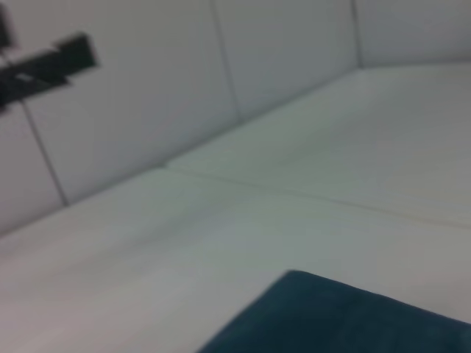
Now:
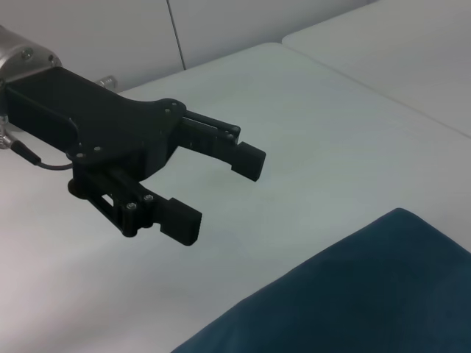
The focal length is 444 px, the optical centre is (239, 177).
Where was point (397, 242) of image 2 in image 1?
[311, 319]
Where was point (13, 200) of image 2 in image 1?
out of view
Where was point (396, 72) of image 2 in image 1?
[283, 174]
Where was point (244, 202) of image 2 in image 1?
[143, 322]
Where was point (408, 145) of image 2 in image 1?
[305, 229]
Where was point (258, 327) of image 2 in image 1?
out of view
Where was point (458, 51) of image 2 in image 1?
[333, 148]
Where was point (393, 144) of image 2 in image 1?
[291, 231]
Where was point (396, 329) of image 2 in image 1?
out of view
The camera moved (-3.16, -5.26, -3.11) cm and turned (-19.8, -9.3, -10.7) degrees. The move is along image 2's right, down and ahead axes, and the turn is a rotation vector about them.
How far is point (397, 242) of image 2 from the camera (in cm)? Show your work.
Same point in image 1: (311, 319)
Lens distortion: small
Without the rotation = (311, 319) rotated by (19.8, 9.3, 10.7) degrees = (368, 181)
Disparity in y = 181 − 242 = -61 px
Pixels from centre = 181 − 177 = 4 px
Depth = (focal length × move down − pixels from centre × move ahead) / disparity = (444 × (-5.26) − 4 × (-3.11)) / (-61) = (-2335.44 − (-12.44)) / (-61) = -2323 / (-61) = 38.1 cm
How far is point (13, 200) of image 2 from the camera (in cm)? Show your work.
Same point in image 1: out of view, so can't triangulate
Estimated depth ≈ 53.1 cm
